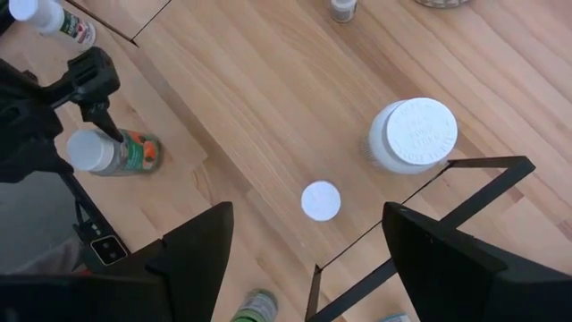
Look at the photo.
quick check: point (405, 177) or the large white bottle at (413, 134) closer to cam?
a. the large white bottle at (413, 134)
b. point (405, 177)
a
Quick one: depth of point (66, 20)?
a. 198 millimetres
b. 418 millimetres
b
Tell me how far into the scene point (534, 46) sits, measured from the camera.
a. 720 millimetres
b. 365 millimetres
b
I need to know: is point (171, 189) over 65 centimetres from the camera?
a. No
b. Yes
a
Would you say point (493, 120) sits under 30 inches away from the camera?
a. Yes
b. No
a
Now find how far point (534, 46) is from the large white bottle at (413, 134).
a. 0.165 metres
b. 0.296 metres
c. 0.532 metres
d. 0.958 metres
b
